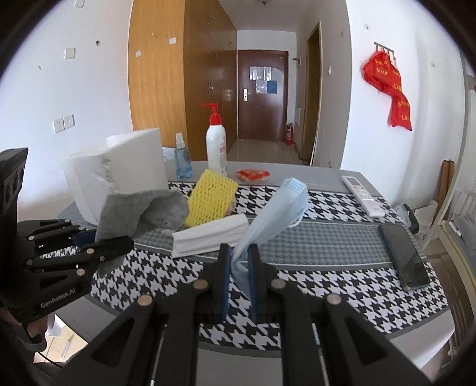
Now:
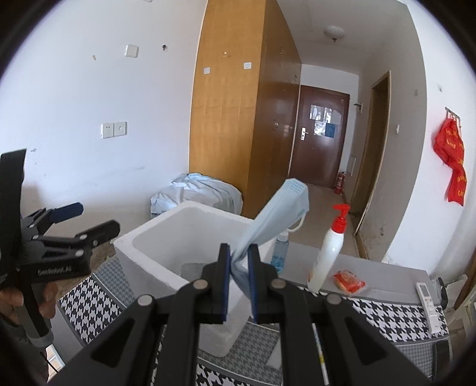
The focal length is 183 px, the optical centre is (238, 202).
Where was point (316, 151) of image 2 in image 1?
[261, 109]
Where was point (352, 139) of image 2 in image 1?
[296, 92]
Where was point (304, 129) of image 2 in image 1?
[246, 90]
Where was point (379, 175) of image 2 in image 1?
[320, 116]
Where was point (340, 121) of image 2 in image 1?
[281, 77]
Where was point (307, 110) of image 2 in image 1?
[246, 72]
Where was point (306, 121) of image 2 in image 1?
[247, 82]
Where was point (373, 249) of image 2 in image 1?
hidden
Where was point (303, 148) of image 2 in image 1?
[247, 109]
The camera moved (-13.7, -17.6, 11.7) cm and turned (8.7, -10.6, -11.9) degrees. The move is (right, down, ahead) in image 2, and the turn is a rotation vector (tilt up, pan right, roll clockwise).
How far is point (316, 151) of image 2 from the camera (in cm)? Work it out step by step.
Match in image 1: (261, 109)
Lens distortion: too large to triangulate
Estimated depth ≈ 338.0 cm
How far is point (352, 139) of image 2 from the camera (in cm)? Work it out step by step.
Match in image 1: (296, 92)
Lens distortion: too large to triangulate
Estimated depth ≈ 293.0 cm
